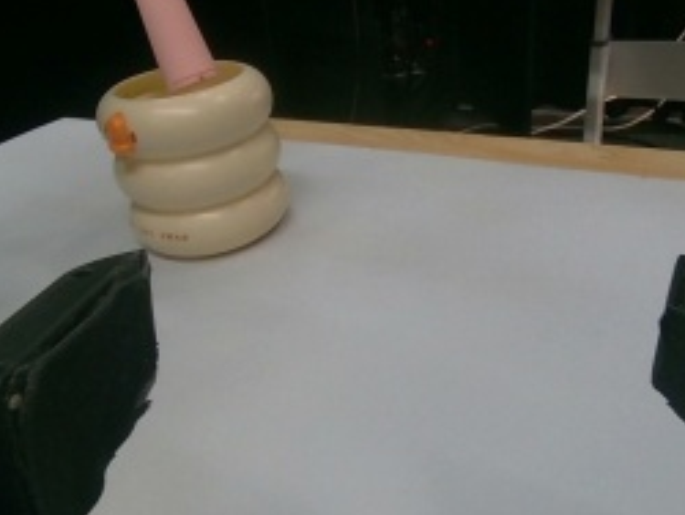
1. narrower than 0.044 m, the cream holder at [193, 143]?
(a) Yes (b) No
b
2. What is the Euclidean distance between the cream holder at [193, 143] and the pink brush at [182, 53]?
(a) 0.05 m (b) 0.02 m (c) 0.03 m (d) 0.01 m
a
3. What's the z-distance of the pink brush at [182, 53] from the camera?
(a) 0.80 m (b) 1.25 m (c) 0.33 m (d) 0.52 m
c
